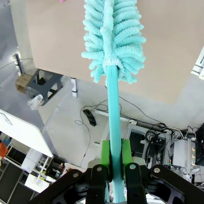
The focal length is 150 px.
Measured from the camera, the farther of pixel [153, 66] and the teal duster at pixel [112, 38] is pixel [153, 66].
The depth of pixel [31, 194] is 5668 millimetres.
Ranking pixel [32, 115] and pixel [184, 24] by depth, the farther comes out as pixel [32, 115].
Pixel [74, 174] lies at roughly 101 millimetres from the camera.
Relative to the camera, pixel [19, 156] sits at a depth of 6079 millimetres.
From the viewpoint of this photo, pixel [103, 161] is 115 millimetres away.
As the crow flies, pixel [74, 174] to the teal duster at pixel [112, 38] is 112 millimetres.
